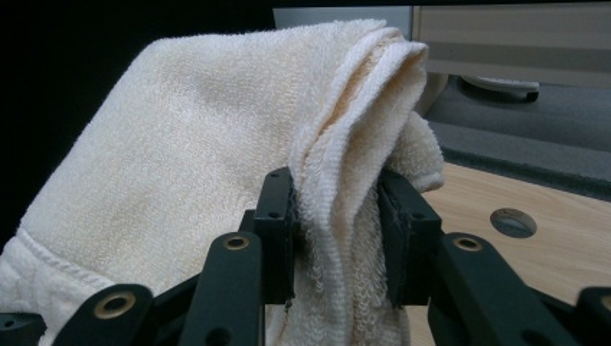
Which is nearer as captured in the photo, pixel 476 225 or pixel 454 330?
pixel 454 330

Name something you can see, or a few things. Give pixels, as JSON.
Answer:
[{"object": "folded towel layers", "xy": [218, 144]}]

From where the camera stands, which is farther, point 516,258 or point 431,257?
point 516,258

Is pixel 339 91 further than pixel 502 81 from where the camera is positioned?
No

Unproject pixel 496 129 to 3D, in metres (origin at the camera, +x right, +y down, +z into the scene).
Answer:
(0.912, -0.207, 1.482)

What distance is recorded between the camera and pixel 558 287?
0.316 metres

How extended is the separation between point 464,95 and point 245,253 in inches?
78.16

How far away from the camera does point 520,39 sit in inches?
44.38

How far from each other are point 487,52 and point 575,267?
1.129 metres

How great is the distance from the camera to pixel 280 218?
73 millimetres

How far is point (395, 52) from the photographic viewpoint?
0.256ft

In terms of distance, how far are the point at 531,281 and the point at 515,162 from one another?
117.2cm

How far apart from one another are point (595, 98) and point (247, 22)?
67.63 inches

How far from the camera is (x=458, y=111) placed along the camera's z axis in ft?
5.408

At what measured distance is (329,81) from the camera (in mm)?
84

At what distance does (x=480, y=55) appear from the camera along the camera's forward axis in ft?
4.033

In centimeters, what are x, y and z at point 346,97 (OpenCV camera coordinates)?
(1.1, -1.9, 8.0)

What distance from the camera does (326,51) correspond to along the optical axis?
89 mm
